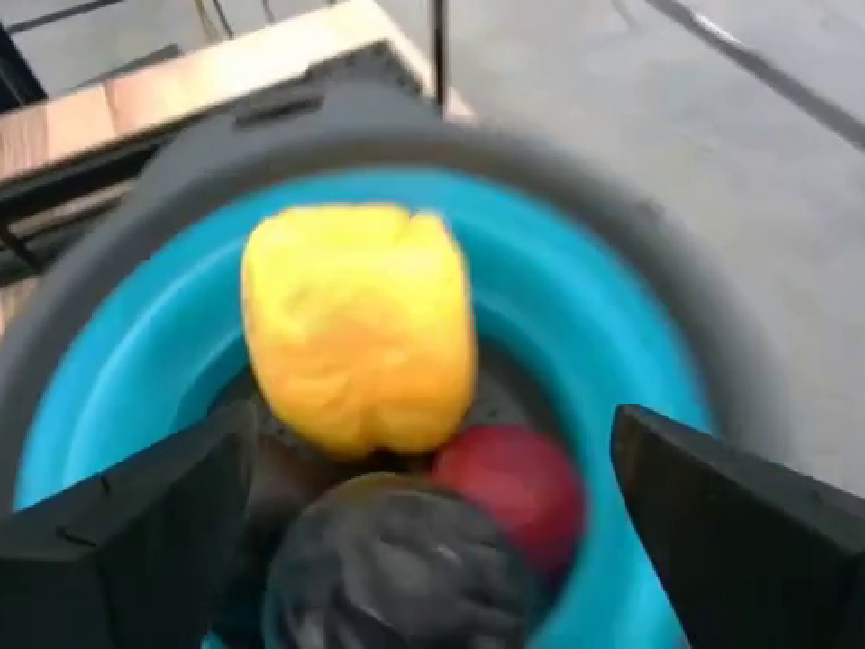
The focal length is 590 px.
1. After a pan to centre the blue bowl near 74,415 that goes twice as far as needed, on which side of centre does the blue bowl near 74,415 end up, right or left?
right
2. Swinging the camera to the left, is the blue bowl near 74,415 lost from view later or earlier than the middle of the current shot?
later
